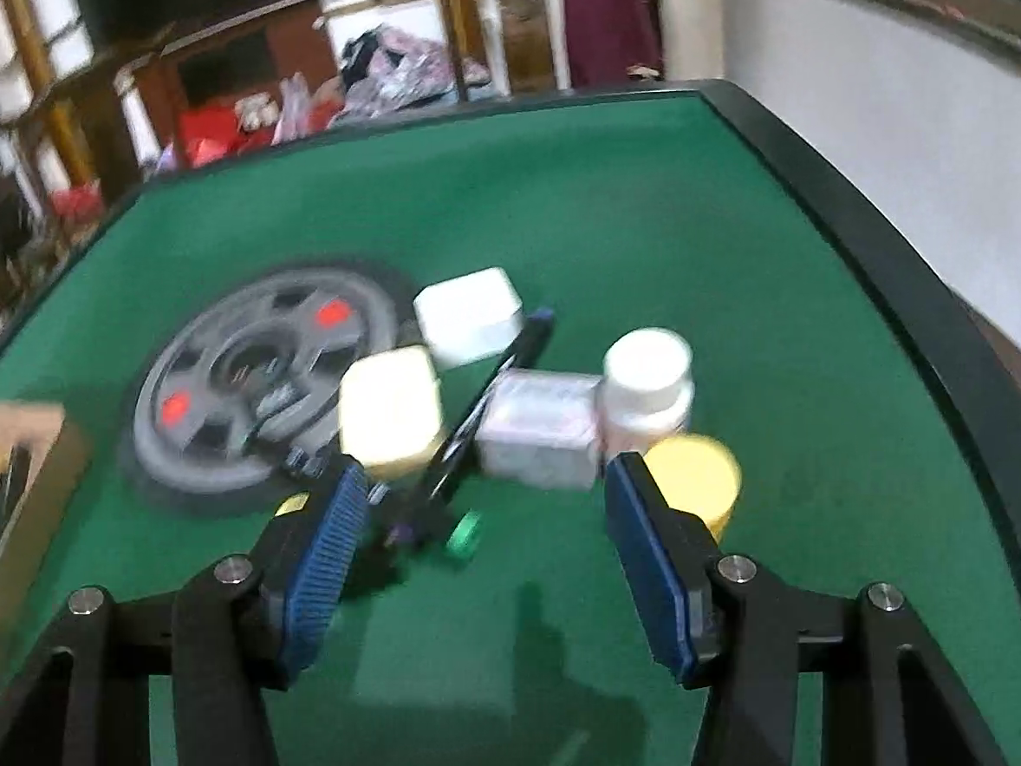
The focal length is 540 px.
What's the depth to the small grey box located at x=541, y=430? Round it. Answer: 21 cm
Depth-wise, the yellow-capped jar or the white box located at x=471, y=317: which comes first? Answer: The yellow-capped jar
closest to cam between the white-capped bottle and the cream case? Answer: The white-capped bottle
